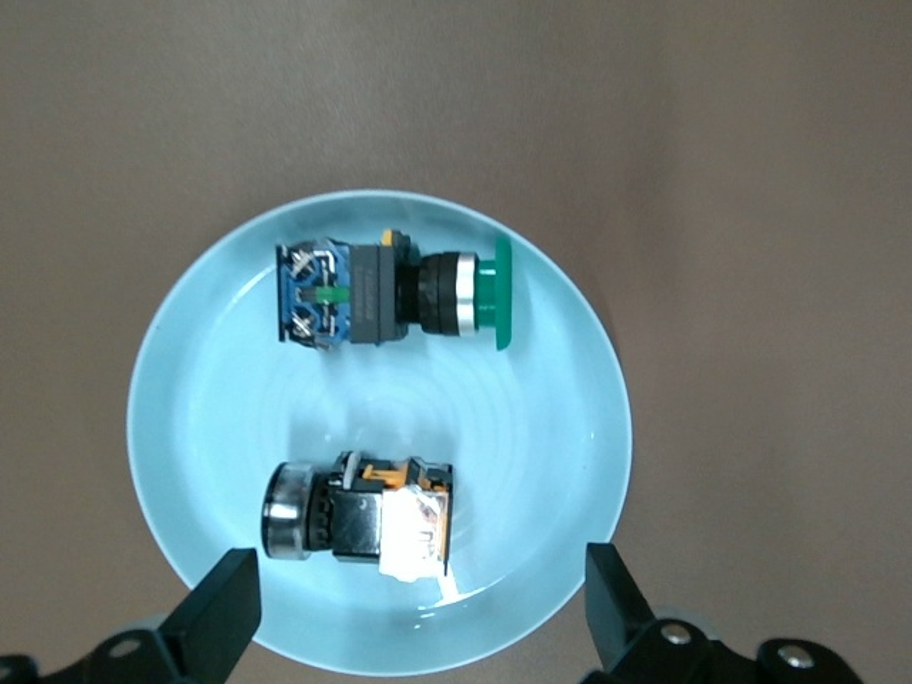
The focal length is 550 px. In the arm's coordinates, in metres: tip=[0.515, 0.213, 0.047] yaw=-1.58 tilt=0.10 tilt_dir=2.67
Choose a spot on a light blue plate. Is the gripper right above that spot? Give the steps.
Light blue plate: pixel (527, 419)
Where the gripper would land: (434, 510)
Offset right in the image ≈ 0.035 m
Offset up in the image ≈ 0.024 m
Image right, in the arm's axes = (cos(yaw), sin(yaw)) = (cos(-1.58), sin(-1.58)) = (-0.009, -1.000)
Image up, in the arm's axes = (-sin(yaw), cos(yaw)) = (1.000, -0.009)
Move = offset right × image right + offset up × image up = 0.035 × (-0.009, -1.000) + 0.024 × (1.000, -0.009) = (0.024, -0.035) m
Goal = tip + move = (0.515, 0.213) + (0.024, -0.035) = (0.539, 0.178) m
Length of the move = √(0.024² + (-0.035)²) = 0.042 m
Lined up (within 0.02 m)? 0.042 ≥ 0.02, so no
